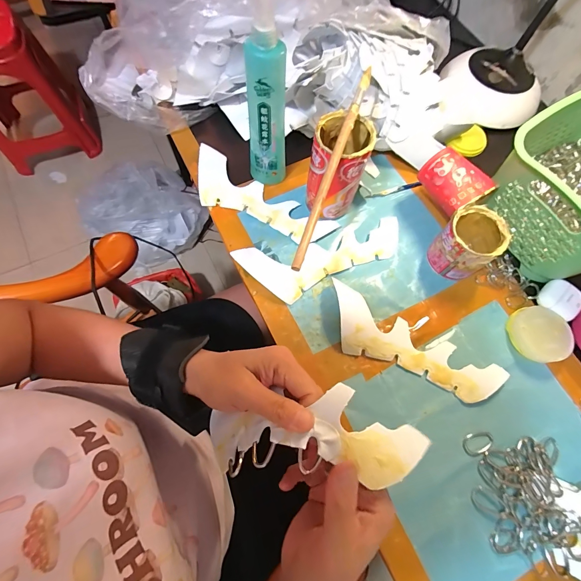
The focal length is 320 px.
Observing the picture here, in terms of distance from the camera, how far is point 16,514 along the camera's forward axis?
6.60 inches

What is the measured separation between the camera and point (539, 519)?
325 mm

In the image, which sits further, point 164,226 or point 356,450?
point 164,226

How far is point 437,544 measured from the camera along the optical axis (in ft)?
1.048

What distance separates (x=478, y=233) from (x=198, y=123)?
1.416ft

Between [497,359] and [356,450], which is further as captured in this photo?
[497,359]

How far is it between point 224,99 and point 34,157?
1205 mm

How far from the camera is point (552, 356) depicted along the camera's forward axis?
36.4cm

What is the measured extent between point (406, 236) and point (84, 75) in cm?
46.8

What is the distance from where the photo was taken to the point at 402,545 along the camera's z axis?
0.322 metres

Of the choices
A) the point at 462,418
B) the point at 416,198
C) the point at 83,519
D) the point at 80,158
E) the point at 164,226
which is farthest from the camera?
the point at 80,158

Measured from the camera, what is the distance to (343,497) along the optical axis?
7.62 inches

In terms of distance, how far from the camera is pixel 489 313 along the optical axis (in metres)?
0.404

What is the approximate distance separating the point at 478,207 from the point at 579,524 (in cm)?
34.1

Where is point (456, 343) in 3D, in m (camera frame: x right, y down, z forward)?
(0.202, 0.065, 0.386)

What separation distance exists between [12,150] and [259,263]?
4.526ft

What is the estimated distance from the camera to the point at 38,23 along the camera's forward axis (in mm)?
1292

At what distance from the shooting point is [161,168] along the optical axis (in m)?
1.213

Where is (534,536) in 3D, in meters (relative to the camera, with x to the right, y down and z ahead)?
(0.247, 0.248, 0.321)

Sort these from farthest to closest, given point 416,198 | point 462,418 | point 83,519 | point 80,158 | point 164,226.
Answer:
point 80,158 → point 164,226 → point 416,198 → point 462,418 → point 83,519

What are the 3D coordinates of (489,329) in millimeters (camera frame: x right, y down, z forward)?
(248, 49, 395)

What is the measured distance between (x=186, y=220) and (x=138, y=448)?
3.507ft

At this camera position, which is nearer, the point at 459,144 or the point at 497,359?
the point at 497,359
